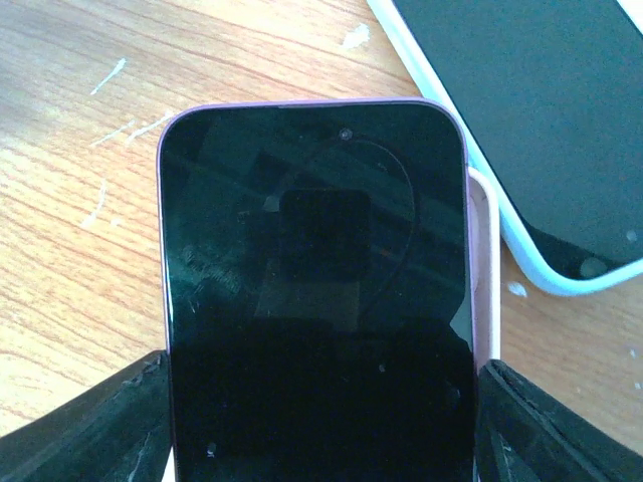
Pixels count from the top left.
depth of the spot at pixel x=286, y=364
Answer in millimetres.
Around 89 millimetres.

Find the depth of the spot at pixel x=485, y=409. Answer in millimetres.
Around 89 millimetres.

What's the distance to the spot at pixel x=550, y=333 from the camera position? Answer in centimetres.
Around 12.0 centimetres.

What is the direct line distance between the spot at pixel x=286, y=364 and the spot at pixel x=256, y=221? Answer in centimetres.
Around 3.3 centimetres.

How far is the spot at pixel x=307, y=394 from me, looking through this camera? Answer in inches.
Around 3.5 inches.

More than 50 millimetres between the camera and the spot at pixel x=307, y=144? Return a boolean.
True

